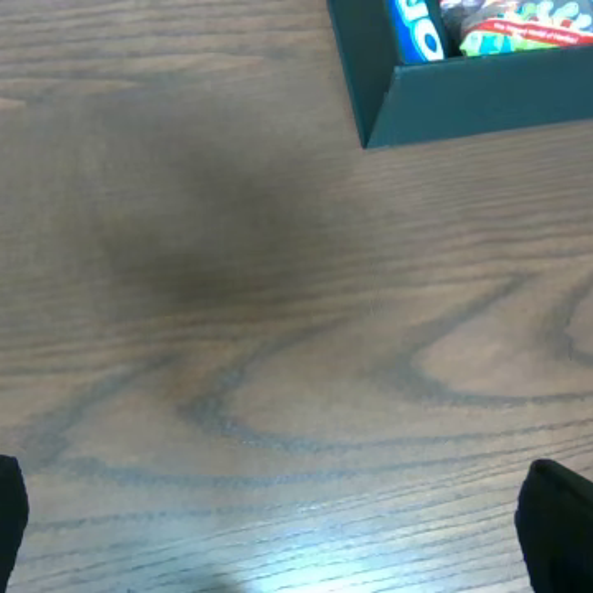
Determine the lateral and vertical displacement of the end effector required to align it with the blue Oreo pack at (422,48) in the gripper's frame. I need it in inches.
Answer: Right by 3.5 inches; up by 2.6 inches
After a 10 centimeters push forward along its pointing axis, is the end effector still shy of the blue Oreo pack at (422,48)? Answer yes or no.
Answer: Yes
